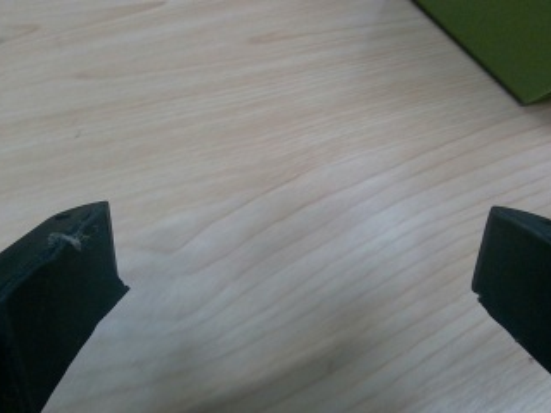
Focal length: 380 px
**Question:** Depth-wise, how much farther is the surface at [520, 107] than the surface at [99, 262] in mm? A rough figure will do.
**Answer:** 103 mm

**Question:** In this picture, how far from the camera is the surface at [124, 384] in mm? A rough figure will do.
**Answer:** 112 mm

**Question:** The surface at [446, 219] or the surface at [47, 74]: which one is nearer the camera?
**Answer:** the surface at [446, 219]

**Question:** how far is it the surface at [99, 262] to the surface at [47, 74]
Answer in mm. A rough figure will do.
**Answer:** 149 mm

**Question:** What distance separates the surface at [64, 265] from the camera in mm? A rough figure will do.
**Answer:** 69 mm

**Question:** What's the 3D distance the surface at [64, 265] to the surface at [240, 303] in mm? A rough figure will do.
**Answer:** 68 mm

